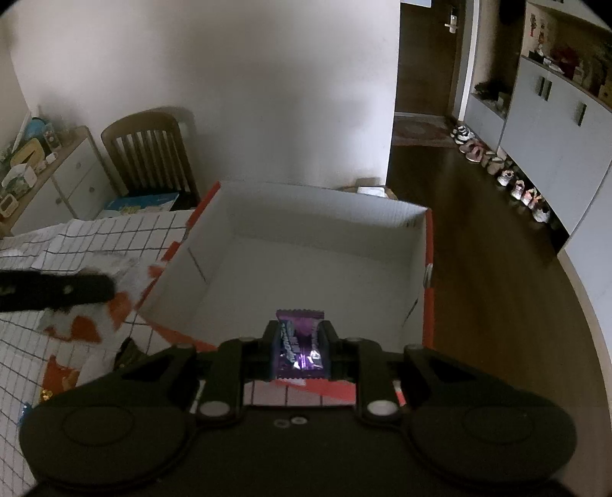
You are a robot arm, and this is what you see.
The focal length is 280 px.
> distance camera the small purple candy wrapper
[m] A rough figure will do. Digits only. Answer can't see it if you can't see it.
0.13
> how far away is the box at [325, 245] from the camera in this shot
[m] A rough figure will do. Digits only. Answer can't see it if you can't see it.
0.39
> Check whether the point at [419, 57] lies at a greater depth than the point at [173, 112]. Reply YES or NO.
YES
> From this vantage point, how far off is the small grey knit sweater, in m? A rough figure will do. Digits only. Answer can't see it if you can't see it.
can't see it
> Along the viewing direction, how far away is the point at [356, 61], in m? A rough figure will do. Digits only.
0.78
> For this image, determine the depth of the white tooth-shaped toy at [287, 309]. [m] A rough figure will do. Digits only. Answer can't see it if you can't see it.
can't see it
